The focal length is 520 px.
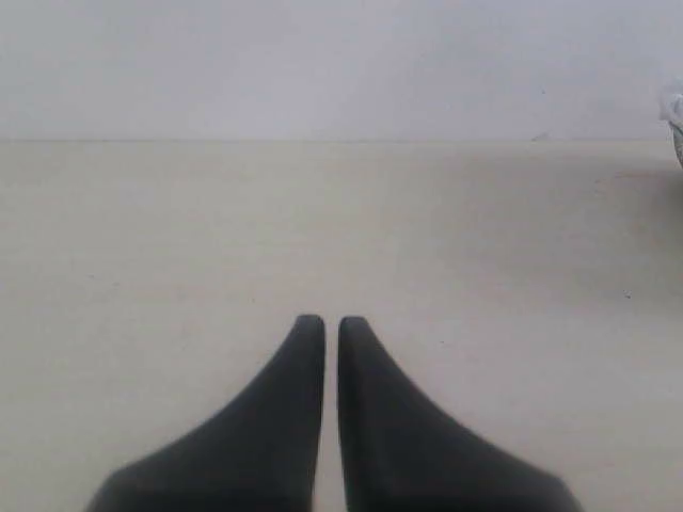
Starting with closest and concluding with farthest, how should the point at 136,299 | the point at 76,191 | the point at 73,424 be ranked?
the point at 73,424
the point at 136,299
the point at 76,191

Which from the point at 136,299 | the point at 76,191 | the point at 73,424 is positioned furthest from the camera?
the point at 76,191

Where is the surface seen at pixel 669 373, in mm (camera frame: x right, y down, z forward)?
(220, 94, 353)

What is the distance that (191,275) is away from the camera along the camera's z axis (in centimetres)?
43.7

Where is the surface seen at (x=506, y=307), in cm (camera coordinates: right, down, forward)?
(12.9, 5.8, 40.7)

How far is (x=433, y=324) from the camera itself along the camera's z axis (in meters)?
0.390

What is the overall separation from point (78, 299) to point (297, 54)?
0.361 m

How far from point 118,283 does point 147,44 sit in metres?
0.305

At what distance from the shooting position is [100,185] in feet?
1.857

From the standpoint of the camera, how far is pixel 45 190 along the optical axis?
556 mm

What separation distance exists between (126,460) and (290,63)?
1.512 feet

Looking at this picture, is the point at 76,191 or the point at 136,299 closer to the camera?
the point at 136,299

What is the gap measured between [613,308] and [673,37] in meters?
0.408

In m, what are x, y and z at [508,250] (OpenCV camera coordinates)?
(0.152, 0.016, 0.473)

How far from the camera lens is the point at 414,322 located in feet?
1.287

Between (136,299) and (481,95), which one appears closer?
(136,299)

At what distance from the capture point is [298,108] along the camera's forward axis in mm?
647

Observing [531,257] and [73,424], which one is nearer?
[73,424]

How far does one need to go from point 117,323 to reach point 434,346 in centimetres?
23.2

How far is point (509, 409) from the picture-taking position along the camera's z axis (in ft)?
1.080

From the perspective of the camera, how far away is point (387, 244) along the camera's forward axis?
0.478 metres

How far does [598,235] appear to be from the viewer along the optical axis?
494 millimetres

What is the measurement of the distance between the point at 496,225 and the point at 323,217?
0.167m
